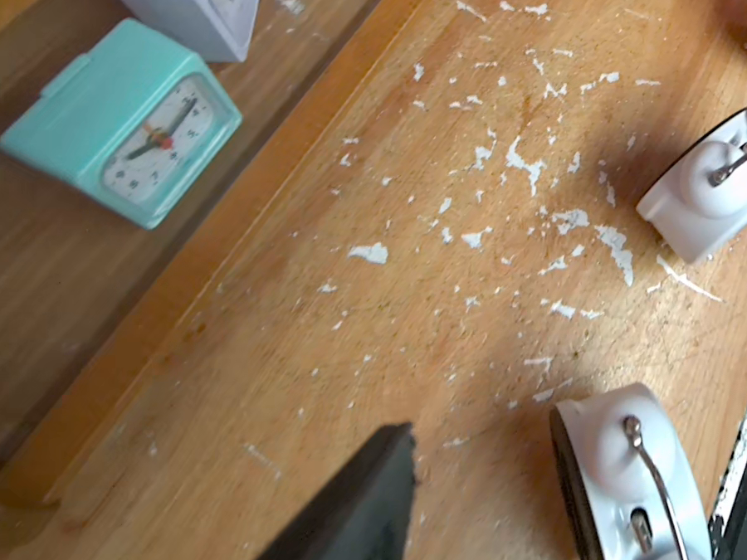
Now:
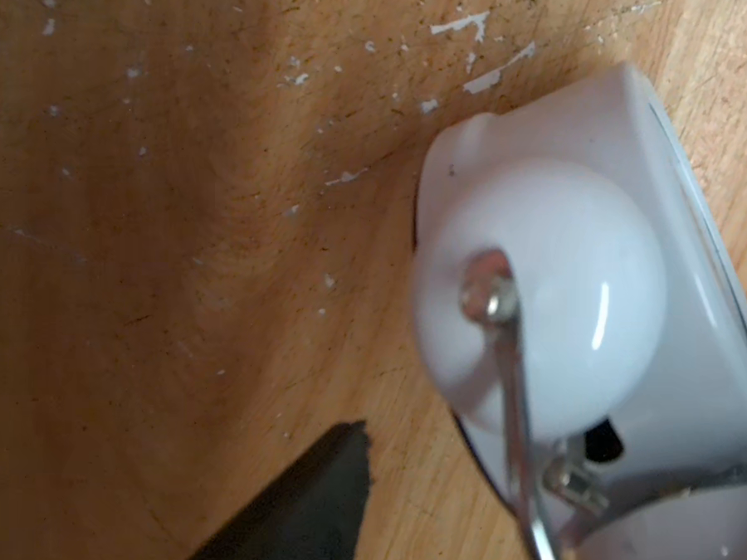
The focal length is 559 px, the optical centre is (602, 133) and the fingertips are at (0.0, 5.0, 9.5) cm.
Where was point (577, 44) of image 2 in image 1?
[592, 382]
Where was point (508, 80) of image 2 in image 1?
[556, 395]
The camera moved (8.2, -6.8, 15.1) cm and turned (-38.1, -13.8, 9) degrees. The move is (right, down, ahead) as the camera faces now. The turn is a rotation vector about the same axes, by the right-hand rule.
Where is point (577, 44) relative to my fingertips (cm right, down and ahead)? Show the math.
In image 1: (592, 382)
Lens distortion: small
With the camera's turn undone = (592, 382) rotated by (38.1, 13.8, -9) degrees = (739, -19)
Parallax in x = 739 - 577 = 162 px
Pixels from centre = 739 - 602 = 137 px
Depth = (focal length * move right - pixels from centre * move ahead) / parallax = (559 * 8.2 - 137 * 15.1) / 162 = (4583.8 - 2068.7) / 162 = 2515.1 / 162 = 15.5 cm
Right of the camera ~ -0.7 cm
Down from the camera ~ -2.3 cm
From the fingertips = (right, down, depth) - fingertips = (-0.7, -2.3, 15.5) - (0.0, 5.0, 9.5) = (-0.7, -7.3, 6.0) cm
Between the fingers? no
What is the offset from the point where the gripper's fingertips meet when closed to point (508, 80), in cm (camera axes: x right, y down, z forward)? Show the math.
In image 1: (556, 395)
Lens distortion: small
With the camera's turn undone = (556, 395) rotated by (38.1, 13.8, -9) degrees = (705, -3)
Parallax in x = 705 - 508 = 197 px
Pixels from centre = 705 - 602 = 103 px
Depth = (focal length * move right - pixels from centre * move ahead) / parallax = (559 * 8.2 - 103 * 15.1) / 197 = (4583.8 - 1555.3) / 197 = 3028.5 / 197 = 15.4 cm
Right of the camera = (x - centre x) * depth / focal length = (508 - 602) * 15.4 / 559 = -2.6 cm
Down from the camera = (y - centre y) * depth / focal length = (80 - 133) * 15.4 / 559 = -1.5 cm
From the fingertips = (right, down, depth) - fingertips = (-2.6, -1.5, 15.4) - (0.0, 5.0, 9.5) = (-2.6, -6.5, 5.9) cm
Between the fingers? no
